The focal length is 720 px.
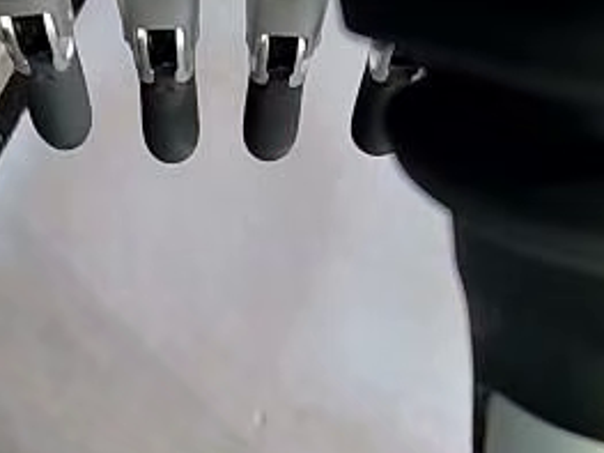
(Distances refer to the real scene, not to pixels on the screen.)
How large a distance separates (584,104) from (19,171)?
89.9cm

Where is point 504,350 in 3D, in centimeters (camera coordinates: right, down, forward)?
(1.9, 1.2, 6.7)

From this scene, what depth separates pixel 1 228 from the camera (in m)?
0.841

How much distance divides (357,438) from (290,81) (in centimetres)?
57.8

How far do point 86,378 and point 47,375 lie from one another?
45 mm

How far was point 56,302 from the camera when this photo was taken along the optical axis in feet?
2.587

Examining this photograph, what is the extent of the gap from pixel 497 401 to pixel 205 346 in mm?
695

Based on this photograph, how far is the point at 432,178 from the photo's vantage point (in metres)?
0.066

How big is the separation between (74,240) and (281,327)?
0.881ft

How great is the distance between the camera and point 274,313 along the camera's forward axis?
2.472 ft

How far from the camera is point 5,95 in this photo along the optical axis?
91.4 centimetres

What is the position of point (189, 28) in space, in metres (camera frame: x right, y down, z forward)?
(-0.025, -0.044, 0.164)

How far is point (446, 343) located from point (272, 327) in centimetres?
17.9

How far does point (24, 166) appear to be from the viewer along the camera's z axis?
875 mm

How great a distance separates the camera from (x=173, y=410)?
2.360 ft

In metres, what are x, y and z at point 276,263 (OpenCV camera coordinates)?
(-0.028, 0.041, 0.779)

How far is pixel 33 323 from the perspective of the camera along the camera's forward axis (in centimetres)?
78.1

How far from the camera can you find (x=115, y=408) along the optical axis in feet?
2.385
